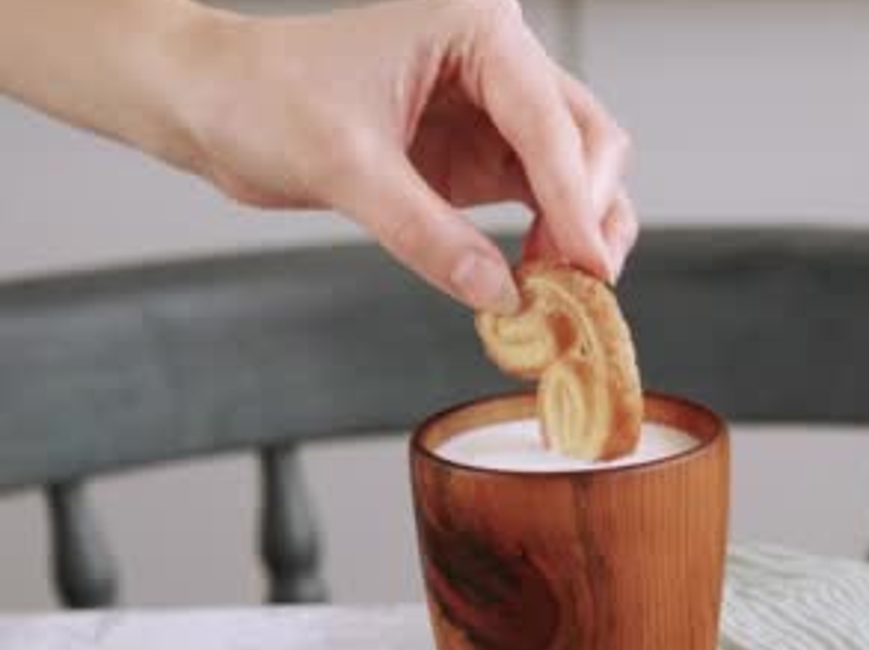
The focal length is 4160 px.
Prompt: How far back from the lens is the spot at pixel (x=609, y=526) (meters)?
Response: 1.26

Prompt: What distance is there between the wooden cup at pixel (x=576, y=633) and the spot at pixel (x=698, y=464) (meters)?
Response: 0.06

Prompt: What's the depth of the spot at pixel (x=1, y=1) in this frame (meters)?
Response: 1.42

